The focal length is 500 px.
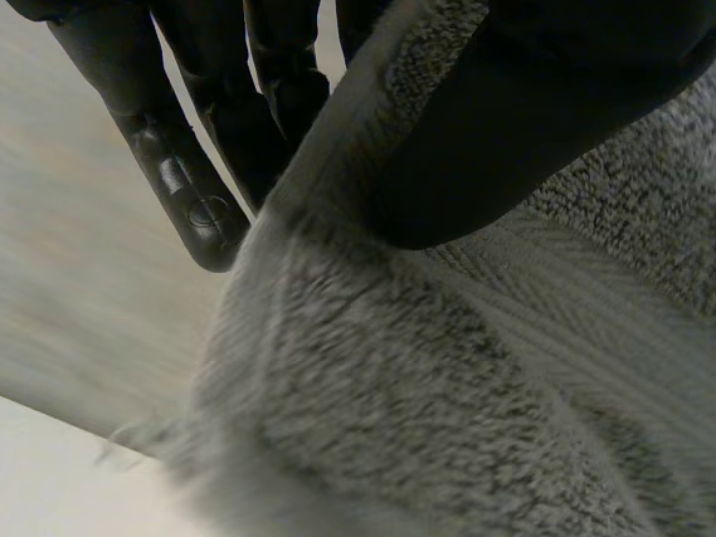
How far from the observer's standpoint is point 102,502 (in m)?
0.496

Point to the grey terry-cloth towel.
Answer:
(452,438)

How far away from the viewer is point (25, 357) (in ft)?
1.814

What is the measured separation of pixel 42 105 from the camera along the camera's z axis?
1.669ft

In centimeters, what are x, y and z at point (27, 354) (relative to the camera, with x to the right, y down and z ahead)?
(-37.6, 9.7, 55.3)

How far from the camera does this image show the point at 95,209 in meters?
0.542

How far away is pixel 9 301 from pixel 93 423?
0.563ft

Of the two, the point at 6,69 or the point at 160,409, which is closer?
the point at 6,69

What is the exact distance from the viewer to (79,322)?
56.1 centimetres

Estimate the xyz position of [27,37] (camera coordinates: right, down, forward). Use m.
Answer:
(-0.337, -0.236, 0.492)

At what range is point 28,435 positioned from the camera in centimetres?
52.6

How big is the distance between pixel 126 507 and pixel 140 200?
1.073ft

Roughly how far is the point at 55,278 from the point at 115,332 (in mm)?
88

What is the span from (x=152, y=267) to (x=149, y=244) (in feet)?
0.088

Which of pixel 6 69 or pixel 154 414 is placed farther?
pixel 154 414

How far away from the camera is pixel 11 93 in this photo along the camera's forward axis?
1.640ft

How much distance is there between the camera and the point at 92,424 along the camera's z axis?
0.586 metres
